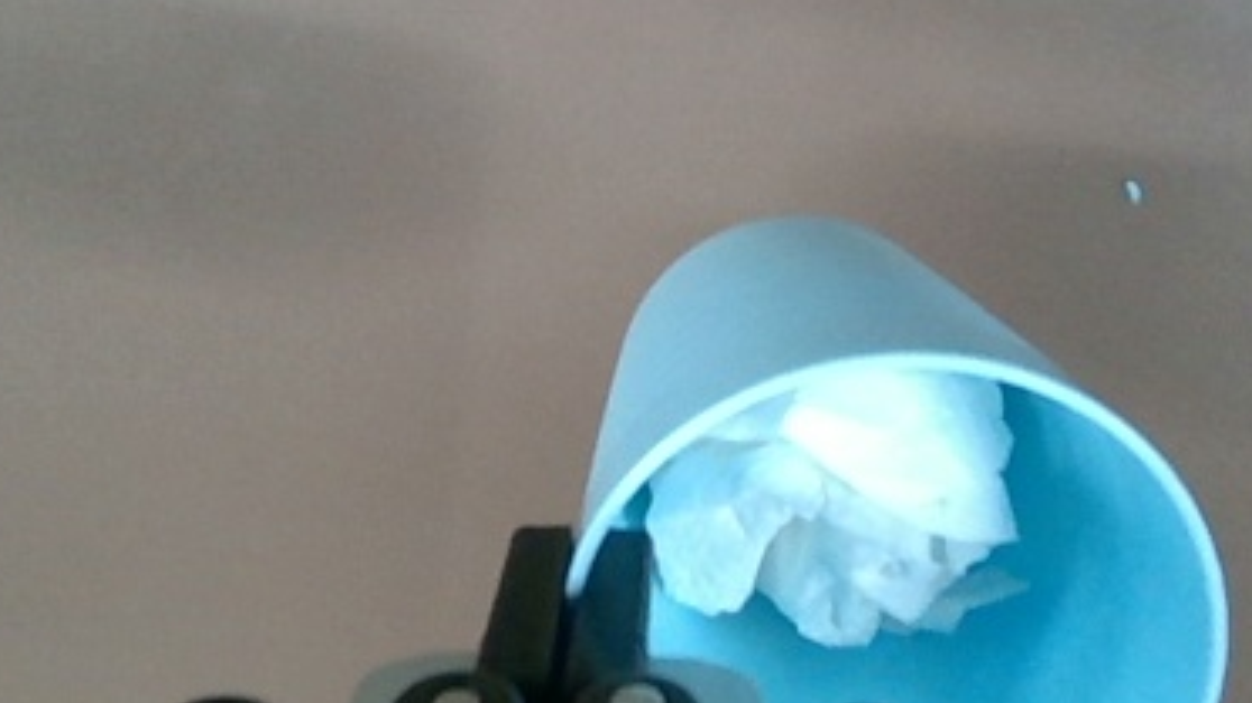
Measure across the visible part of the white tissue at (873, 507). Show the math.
Actual size ~ 4.9 cm
Edge pixels: (651, 507), (1011, 507)
Apparent size = 1011 - 651 = 360 px
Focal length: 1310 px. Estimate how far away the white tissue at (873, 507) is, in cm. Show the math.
Distance = focal length * actual size / apparent size = 1310 * 4.9 / 360 = 17.8 cm
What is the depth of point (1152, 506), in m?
0.157
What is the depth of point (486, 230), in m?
0.385
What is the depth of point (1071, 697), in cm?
16.8
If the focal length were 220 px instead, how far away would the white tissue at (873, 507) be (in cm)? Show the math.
Distance = focal length * actual size / apparent size = 220 * 4.9 / 360 = 3.0 cm
